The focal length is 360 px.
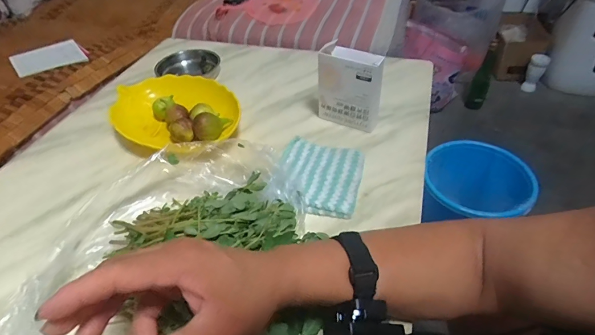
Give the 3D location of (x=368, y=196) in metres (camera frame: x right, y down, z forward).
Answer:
(0.096, 0.040, 0.481)

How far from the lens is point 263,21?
1.254 m

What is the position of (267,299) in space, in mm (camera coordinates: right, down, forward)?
(-22, 96, 258)

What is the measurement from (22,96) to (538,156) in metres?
1.773

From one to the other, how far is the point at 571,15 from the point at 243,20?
1.386 m

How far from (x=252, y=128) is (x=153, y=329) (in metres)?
0.378

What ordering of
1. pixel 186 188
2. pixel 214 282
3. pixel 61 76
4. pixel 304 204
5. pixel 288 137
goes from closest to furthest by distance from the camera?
pixel 214 282, pixel 304 204, pixel 186 188, pixel 288 137, pixel 61 76

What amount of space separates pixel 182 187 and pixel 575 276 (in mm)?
445

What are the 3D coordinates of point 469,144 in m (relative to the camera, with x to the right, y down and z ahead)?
(0.459, -0.062, 0.951)

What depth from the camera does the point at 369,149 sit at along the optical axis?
554 mm

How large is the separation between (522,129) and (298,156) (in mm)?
1366

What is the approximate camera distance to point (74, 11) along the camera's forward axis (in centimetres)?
138.7

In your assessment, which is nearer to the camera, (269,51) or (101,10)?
(269,51)

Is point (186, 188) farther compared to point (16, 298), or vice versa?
point (186, 188)

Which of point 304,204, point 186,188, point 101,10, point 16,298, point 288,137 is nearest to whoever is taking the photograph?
point 16,298

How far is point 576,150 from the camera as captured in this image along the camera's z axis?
1.431 meters

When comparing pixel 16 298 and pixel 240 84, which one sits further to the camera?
pixel 240 84

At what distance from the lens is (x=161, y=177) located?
0.485 meters

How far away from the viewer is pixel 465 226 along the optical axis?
362mm

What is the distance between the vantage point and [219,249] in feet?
0.862

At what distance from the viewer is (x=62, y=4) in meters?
1.461

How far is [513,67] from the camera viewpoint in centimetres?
161.2

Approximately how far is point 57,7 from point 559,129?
212.8 centimetres
